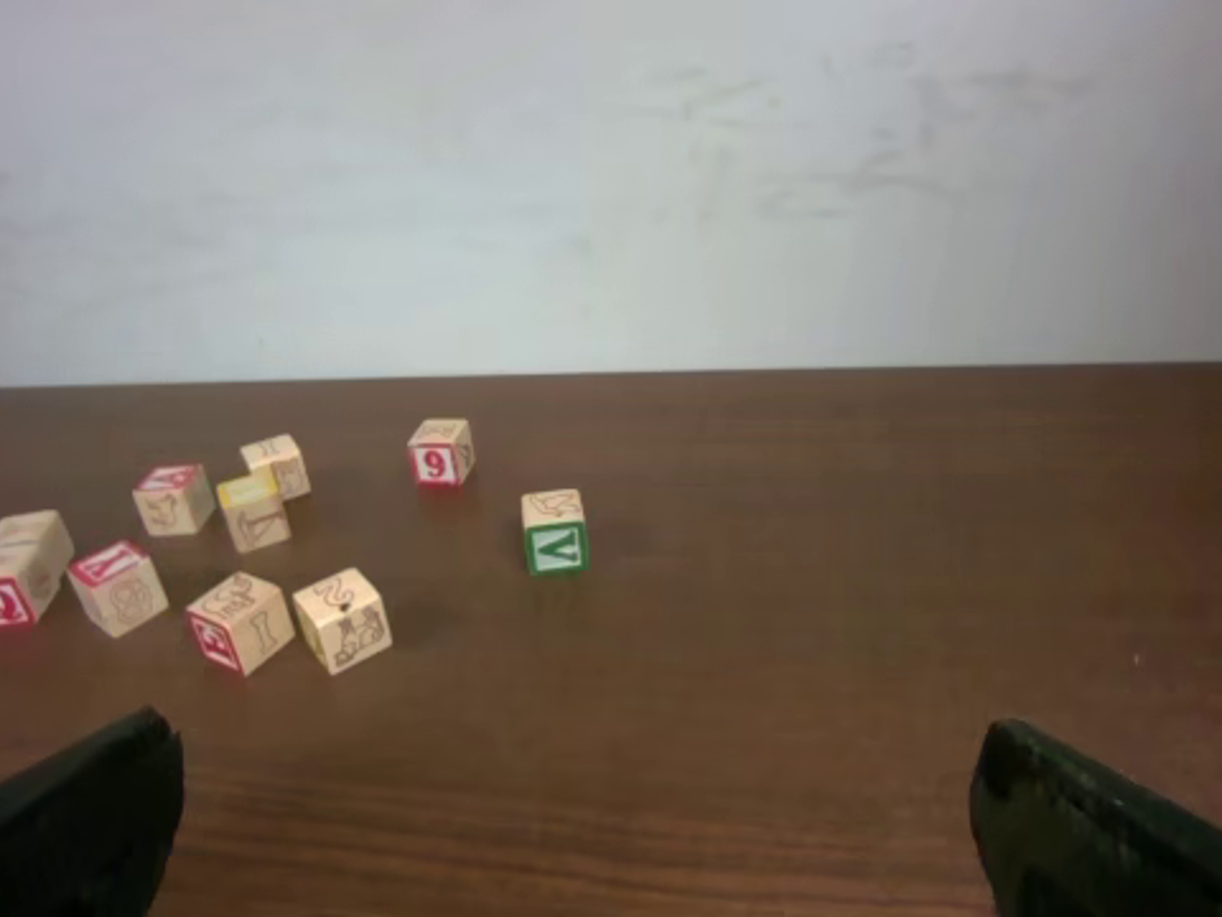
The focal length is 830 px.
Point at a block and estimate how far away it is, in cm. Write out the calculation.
Position in the image: (339, 612)
Endpoints: (325, 582), (363, 659)
Span in the image = √((363 − 325)² + (659 − 582)²) = 86 px
Actual span ≈ 3.8 cm
Depth = focal length × actual span / span in the image = 830 × 3.8 / 86 = 36.7 cm
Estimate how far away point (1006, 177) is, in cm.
53.3
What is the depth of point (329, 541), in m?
0.459
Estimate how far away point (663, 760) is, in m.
0.308
